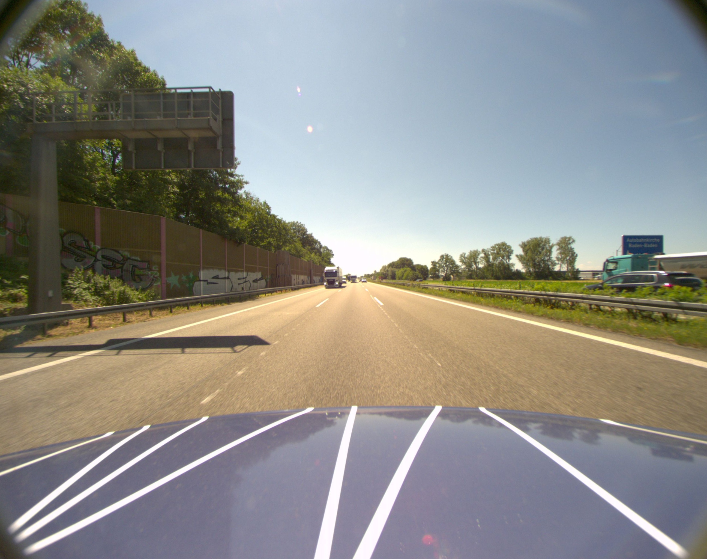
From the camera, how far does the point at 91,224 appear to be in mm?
14155

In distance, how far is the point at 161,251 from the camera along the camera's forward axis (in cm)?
1642

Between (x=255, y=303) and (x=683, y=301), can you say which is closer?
(x=683, y=301)

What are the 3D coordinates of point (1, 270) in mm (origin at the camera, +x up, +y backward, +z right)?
(523, -10611, -15111)

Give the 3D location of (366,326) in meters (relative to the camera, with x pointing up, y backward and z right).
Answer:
(-1.54, -8.62, 0.41)

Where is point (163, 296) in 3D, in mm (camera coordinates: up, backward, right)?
(-917, -16506, -12742)

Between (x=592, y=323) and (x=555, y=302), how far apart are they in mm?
2715

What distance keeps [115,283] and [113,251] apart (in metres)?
3.27

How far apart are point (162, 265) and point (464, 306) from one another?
19.0 metres

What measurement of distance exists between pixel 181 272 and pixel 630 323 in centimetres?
2364

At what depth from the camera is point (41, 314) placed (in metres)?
8.70

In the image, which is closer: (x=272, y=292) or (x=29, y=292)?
(x=29, y=292)

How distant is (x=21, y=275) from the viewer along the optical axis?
10397 millimetres

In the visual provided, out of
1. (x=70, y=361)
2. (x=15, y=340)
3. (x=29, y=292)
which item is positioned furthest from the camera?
(x=29, y=292)

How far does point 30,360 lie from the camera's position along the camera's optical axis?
578cm

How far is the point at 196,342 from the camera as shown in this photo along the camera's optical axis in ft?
23.2

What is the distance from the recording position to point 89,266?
46.3 feet

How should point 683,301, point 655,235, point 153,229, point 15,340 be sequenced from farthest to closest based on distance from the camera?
point 655,235 > point 153,229 > point 15,340 > point 683,301

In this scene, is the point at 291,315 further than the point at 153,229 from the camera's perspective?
No

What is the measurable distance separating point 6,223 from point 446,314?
2140 cm

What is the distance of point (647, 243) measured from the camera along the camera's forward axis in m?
25.6

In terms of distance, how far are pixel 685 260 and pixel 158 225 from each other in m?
34.1

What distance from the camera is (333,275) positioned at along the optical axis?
44.3 m
